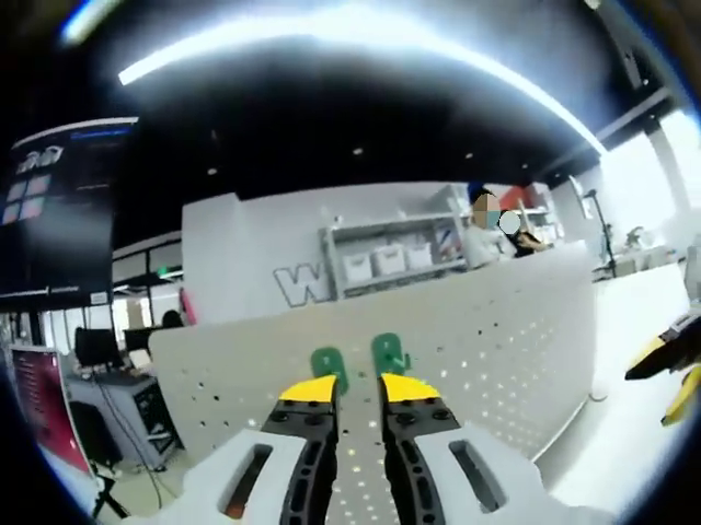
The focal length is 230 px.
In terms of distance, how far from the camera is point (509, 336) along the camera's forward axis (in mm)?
218

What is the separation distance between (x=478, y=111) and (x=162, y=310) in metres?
4.939

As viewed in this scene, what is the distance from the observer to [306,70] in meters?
1.298

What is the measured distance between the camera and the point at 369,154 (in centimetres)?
241.1

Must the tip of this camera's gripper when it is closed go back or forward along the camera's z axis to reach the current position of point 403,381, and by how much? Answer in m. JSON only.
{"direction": "back", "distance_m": 0.028}

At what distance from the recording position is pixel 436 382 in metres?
0.192

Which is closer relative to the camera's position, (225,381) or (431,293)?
(225,381)

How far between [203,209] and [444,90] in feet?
9.810

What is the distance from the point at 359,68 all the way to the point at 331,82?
267 millimetres

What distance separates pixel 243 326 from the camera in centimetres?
16.6

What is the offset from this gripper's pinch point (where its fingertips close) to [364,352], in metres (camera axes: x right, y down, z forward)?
(0.010, 0.020, 0.059)

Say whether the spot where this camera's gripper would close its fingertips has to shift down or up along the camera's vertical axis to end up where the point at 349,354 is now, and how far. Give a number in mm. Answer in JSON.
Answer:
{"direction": "down", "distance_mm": 21}

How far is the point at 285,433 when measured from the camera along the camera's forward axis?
55 mm

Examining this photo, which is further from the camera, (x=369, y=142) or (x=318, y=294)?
(x=318, y=294)

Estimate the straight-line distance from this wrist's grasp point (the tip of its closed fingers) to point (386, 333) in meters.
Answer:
0.071

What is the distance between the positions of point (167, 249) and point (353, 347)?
3807 mm

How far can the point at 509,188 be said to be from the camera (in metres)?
3.489

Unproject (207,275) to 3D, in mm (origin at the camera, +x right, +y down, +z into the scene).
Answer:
(-1645, 85, 2222)

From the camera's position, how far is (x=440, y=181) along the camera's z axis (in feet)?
10.245

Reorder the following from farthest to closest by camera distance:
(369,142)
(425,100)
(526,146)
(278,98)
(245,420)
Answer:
(526,146) > (369,142) > (425,100) > (278,98) > (245,420)

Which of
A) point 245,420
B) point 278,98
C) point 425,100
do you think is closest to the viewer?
point 245,420

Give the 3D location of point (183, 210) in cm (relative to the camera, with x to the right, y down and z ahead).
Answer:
(-216.8, -71.9, 229.0)

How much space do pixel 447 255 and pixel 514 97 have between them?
2.268 metres

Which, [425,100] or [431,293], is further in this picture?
[425,100]

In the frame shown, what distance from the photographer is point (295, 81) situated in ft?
4.502

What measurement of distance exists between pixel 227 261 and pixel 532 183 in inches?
213.82

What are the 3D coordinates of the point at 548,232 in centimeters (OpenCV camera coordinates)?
(334.1, -60.8, 297.1)
